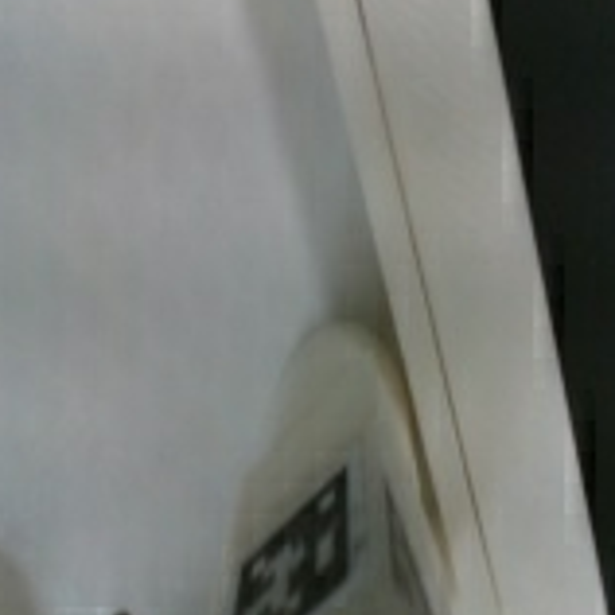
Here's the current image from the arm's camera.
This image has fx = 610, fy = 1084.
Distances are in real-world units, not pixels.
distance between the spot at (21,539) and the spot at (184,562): 4.0 centimeters
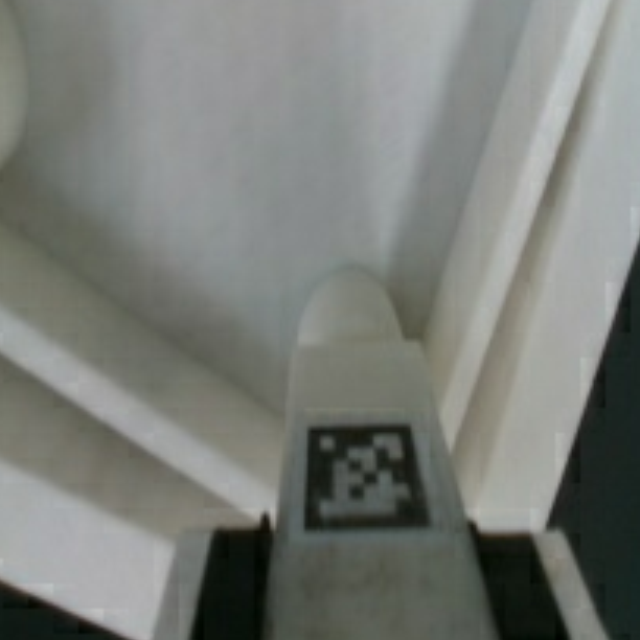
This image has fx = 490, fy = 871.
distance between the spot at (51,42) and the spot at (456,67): 10.8 centimeters
